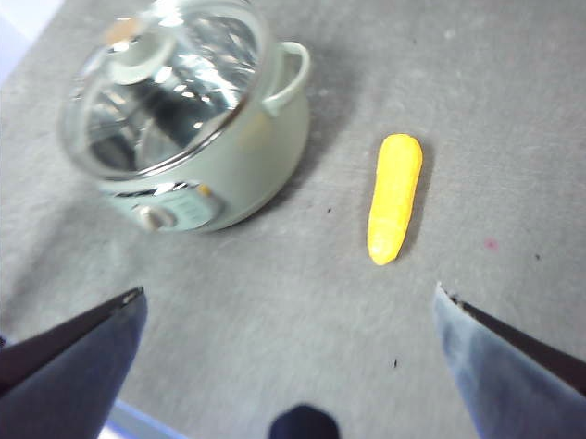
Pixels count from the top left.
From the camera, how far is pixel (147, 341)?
Approx. 454 millimeters.
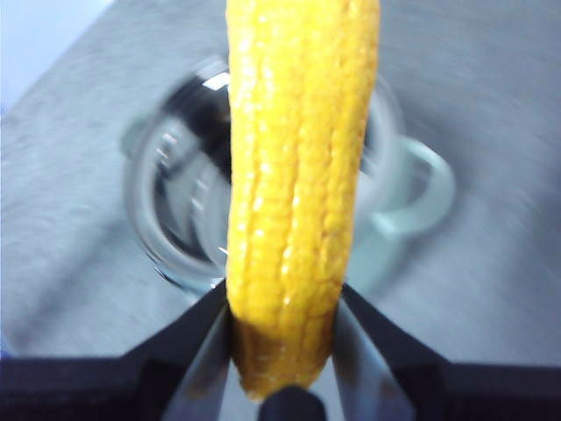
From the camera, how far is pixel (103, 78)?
Approx. 672 millimeters.
